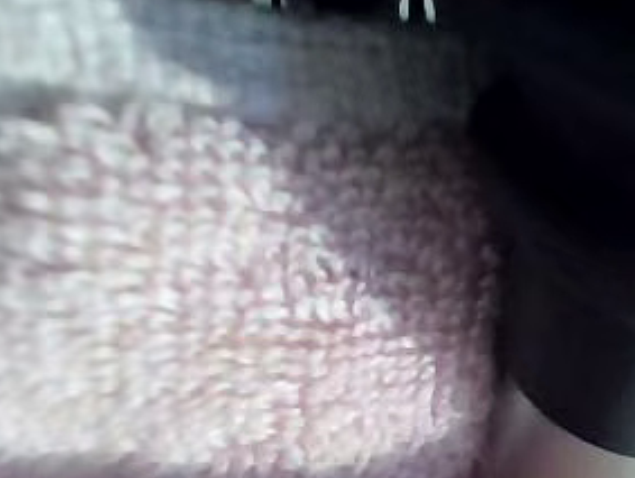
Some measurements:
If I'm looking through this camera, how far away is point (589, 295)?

Somewhere near 6.8 cm.

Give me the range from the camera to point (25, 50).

I'd say 9.3 cm.

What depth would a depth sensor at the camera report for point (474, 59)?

Roughly 8.4 cm.

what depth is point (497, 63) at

Somewhere near 7.6 cm.

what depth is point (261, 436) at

That's 8.2 cm.

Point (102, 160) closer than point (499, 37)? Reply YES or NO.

NO

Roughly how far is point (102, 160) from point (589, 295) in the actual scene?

I'd say 6.0 cm.

